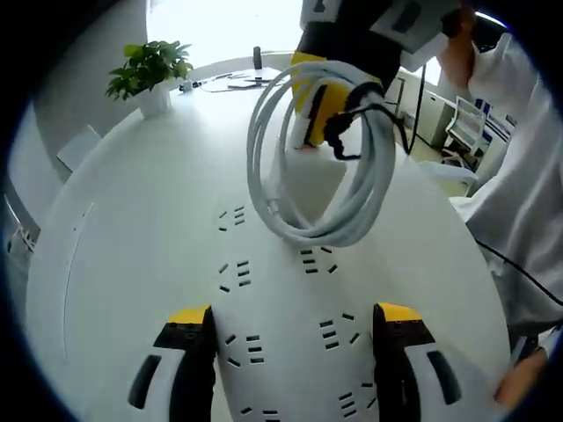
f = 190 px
**The white desk at (132, 229) — depth?
1. 4in
2. 7in**
2. 7in

**Give the depth of the white power strip at (281, 303) relative to the camera.
1. 2in
2. 4in
3. 10in
4. 6in**
2. 4in

**In this picture, how far from the camera is the spot at (238, 254)?
1. 9in
2. 5in**
2. 5in

**Is the spot at (208, 224) more distant from the camera than 4.3in?
1. No
2. Yes**
2. Yes

